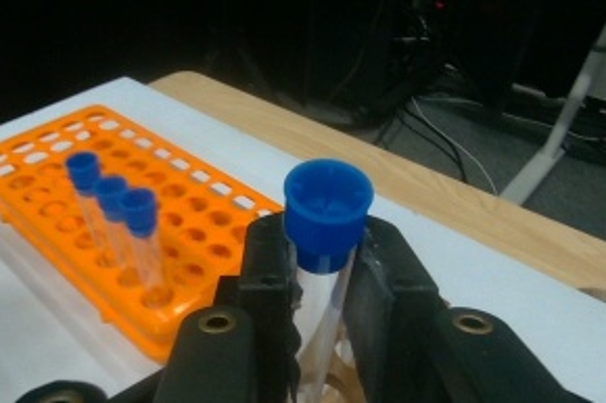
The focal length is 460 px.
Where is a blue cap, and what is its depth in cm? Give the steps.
Pixel: (327, 186)
Edge pixels: (329, 159), (329, 272)
Apparent span = 272 − 159 = 113 px
Real span ≈ 1.9 cm
Depth = focal length × real span / apparent span = 460 × 1.9 / 113 = 7.7 cm
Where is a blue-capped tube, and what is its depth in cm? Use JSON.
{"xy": [138, 199], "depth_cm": 20.2}
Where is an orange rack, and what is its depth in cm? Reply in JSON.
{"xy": [210, 205], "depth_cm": 30.8}
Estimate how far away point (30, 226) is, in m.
0.303
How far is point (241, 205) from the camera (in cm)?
34.0
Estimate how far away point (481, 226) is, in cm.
39.9
